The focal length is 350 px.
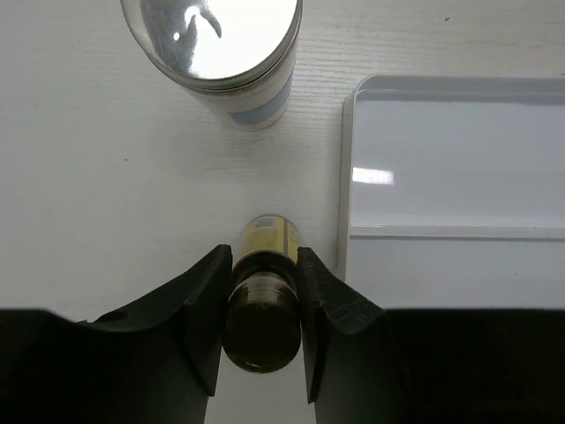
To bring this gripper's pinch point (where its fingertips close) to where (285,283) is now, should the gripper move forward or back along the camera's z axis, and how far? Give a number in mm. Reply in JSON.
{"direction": "back", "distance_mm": 19}

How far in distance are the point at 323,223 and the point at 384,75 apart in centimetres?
11.4

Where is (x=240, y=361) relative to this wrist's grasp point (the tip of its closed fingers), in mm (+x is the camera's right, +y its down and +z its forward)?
(-6, 32, -34)

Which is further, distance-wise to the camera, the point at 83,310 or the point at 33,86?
the point at 83,310

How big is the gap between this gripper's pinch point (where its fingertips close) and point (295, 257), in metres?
0.018

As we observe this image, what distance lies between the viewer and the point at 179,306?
8.2 cm

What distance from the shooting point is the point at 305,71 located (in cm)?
25.1

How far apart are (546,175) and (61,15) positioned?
1.224 ft

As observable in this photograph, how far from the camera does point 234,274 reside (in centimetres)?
14.5

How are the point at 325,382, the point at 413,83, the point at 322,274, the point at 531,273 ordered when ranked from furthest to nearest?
the point at 531,273 > the point at 413,83 > the point at 322,274 > the point at 325,382

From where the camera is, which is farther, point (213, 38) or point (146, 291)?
point (146, 291)

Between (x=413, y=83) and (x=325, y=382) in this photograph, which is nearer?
(x=325, y=382)

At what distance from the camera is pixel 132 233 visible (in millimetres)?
269

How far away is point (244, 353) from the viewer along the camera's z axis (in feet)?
0.377

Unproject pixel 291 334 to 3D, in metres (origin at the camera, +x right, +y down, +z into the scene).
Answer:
(0.005, 0.039, 0.113)

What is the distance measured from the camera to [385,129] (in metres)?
0.253

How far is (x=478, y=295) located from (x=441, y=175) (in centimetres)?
9.9

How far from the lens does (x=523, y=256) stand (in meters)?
0.262

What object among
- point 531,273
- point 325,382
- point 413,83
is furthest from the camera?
point 531,273

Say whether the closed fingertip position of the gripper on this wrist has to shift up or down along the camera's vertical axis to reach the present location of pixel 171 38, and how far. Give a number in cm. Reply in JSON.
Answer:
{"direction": "up", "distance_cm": 7.3}

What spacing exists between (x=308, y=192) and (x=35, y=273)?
227 mm

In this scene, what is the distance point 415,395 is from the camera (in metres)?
0.031

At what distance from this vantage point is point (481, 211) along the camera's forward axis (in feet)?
0.849

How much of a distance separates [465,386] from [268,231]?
0.517ft

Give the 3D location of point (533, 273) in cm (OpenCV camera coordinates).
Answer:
(19.9, 4.5, 26.4)

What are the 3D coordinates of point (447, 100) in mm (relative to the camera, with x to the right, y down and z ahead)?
(124, -83, 248)

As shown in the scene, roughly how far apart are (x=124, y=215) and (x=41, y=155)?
0.077 m
